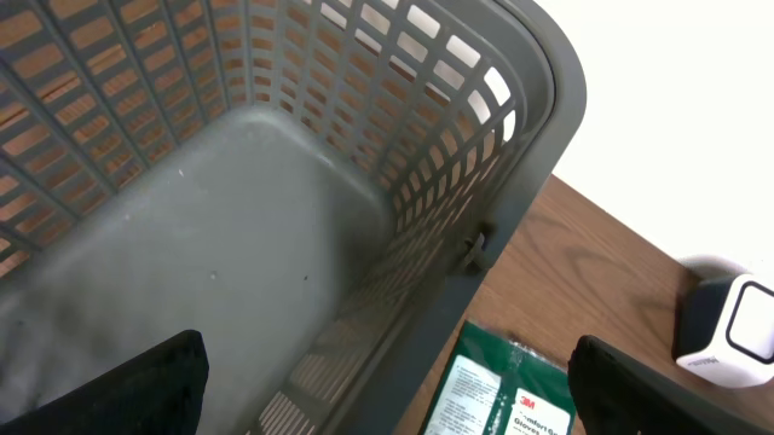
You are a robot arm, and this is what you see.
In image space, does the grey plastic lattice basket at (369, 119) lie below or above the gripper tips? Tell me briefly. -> In the photo, the grey plastic lattice basket at (369, 119) is above the gripper tips.
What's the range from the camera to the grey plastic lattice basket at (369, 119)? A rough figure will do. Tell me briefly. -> It's about 39 cm away.
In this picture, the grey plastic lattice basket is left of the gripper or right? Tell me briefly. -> Left, judging by the image.
